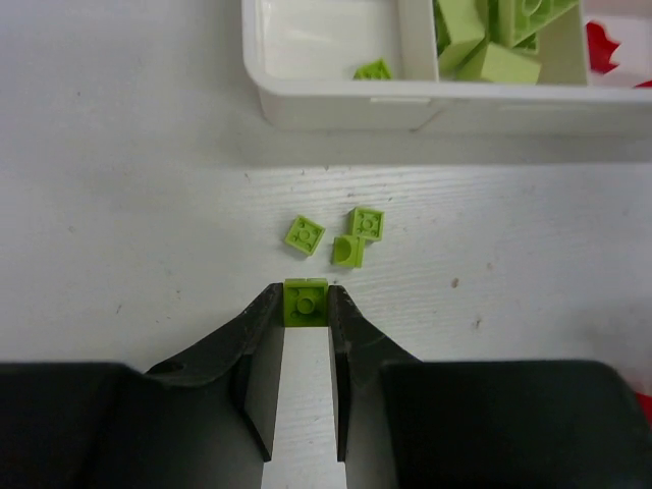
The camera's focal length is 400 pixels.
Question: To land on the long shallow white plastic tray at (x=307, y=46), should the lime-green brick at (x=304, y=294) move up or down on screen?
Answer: up

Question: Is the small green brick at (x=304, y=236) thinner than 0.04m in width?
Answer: yes

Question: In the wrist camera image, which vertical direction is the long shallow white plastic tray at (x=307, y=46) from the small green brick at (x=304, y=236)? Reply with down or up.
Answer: up

